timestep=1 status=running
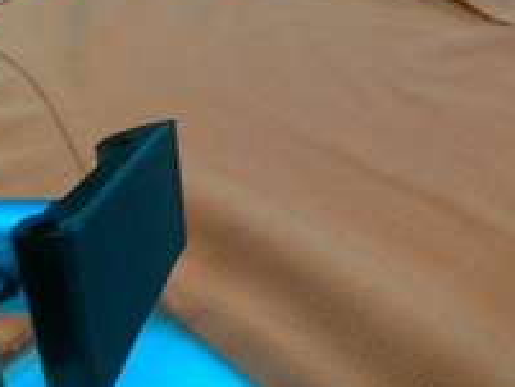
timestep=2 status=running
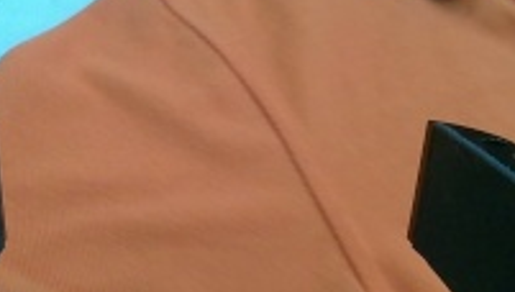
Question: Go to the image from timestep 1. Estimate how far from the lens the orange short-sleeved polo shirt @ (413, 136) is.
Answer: 19 centimetres.

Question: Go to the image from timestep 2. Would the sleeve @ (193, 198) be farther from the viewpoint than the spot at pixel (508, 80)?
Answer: No.

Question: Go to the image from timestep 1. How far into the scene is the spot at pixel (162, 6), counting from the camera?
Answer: 28 centimetres.

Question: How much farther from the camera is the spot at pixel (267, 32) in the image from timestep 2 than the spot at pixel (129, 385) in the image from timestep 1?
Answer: 11 centimetres.

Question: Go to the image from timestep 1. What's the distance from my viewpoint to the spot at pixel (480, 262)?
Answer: 15 centimetres.

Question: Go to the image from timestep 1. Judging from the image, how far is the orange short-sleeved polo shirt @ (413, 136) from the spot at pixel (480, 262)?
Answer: 6 centimetres.

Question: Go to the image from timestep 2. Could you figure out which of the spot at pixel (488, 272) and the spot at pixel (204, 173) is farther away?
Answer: The spot at pixel (204, 173).

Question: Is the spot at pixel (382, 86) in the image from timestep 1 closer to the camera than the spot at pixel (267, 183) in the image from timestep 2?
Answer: No.

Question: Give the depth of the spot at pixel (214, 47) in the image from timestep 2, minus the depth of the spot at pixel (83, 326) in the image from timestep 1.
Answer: 15 centimetres.

